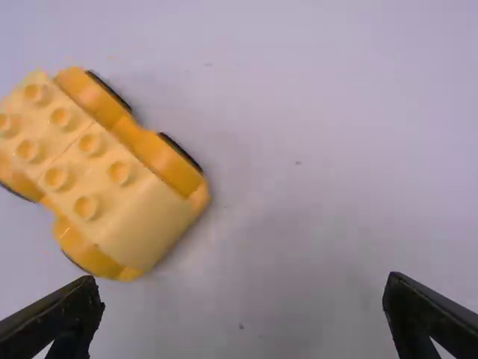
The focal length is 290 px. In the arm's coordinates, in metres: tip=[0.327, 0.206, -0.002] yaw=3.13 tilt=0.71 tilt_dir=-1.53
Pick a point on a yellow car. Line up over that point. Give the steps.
Yellow car: at (98, 172)
Going straight down, the gripper lands at: (246, 282)
Offset right in the picture ≈ -0.049 m
Offset up in the picture ≈ 0.039 m
Picture right, in the arm's axes = (cos(yaw), sin(yaw)) = (cos(3.13), sin(3.13)) = (-1.000, 0.012)
Picture up, in the arm's axes = (-sin(yaw), cos(yaw)) = (-0.012, -1.000)
Move = offset right × picture right + offset up × picture up = -0.049 × (-1.000, 0.012) + 0.039 × (-0.012, -1.000) = (0.049, -0.040) m
Goal = tip + move = (0.327, 0.206) + (0.049, -0.040) = (0.376, 0.166) m
Distance to move = √(0.049² + (-0.040)²) = 0.063 m
Lined up already (within 0.02 m)? 0.063 ≥ 0.02, so no
